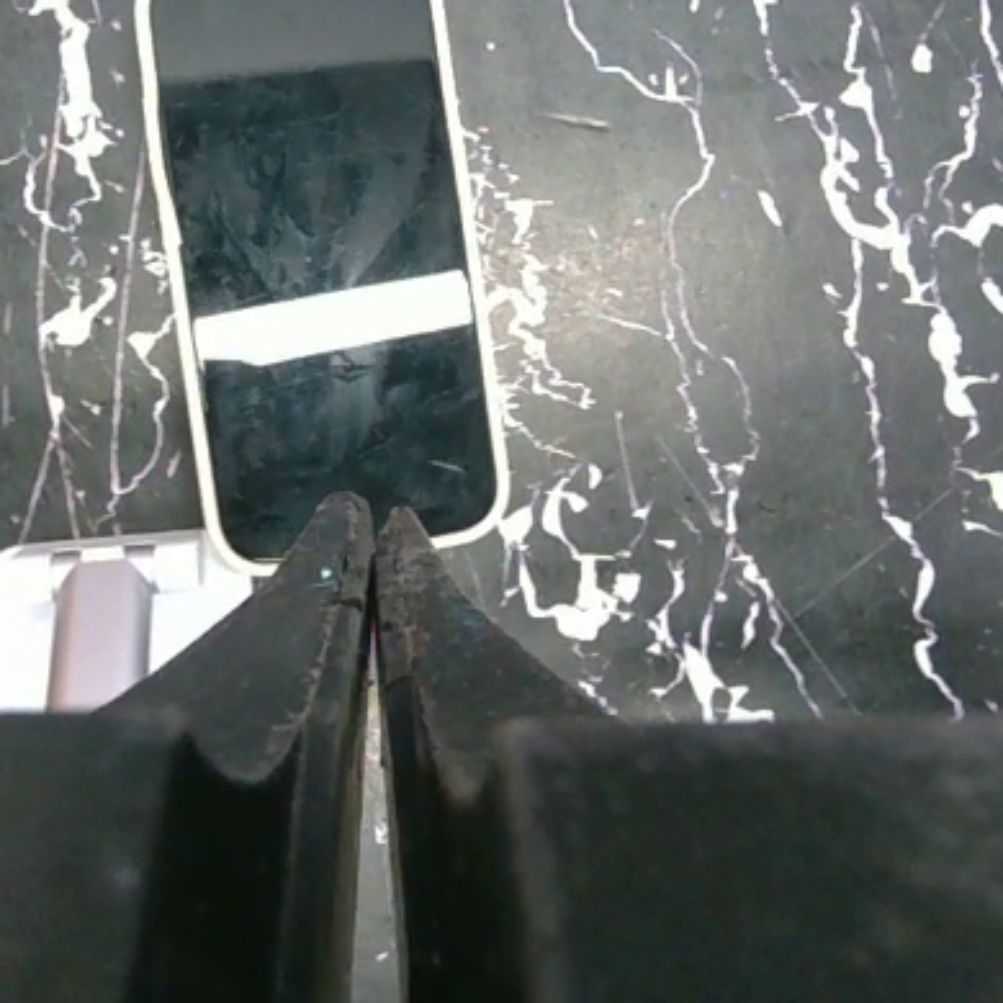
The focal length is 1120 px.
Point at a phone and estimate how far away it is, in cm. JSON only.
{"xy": [297, 63], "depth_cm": 28.5}
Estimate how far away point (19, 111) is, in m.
0.280
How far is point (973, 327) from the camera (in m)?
0.302
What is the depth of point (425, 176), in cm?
28.7
